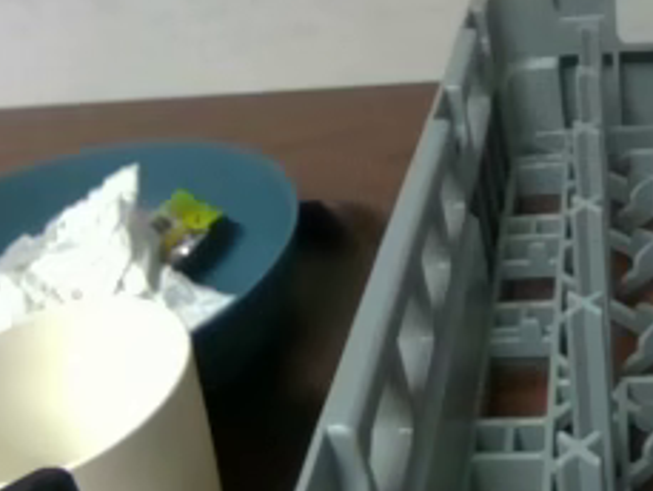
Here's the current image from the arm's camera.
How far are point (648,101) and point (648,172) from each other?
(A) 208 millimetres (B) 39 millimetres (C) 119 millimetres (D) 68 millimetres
(B) 39 millimetres
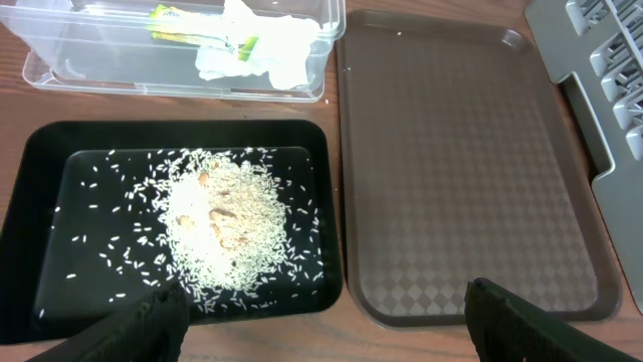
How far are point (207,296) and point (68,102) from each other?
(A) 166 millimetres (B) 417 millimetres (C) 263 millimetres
(C) 263 millimetres
